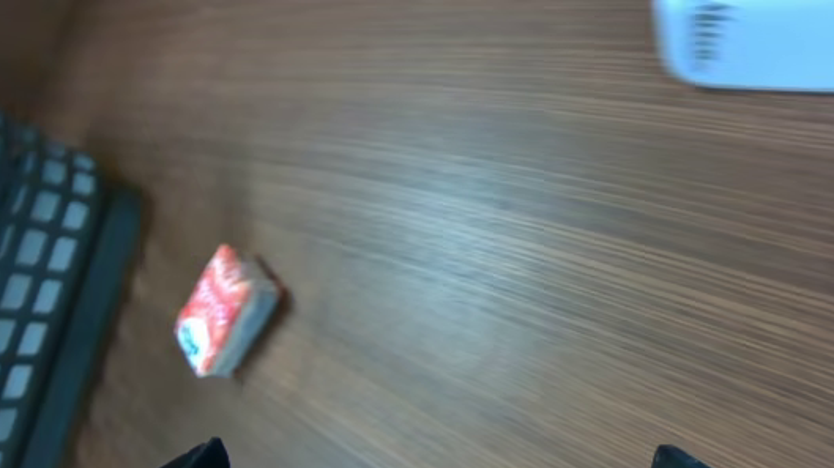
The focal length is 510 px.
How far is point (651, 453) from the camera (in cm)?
20.6
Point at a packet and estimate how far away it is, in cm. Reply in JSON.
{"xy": [226, 309], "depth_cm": 32.3}
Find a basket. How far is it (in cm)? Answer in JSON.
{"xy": [18, 363], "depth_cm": 40.6}
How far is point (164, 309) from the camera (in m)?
0.41
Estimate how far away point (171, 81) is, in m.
0.49
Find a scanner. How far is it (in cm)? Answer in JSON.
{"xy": [798, 40], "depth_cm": 18.1}
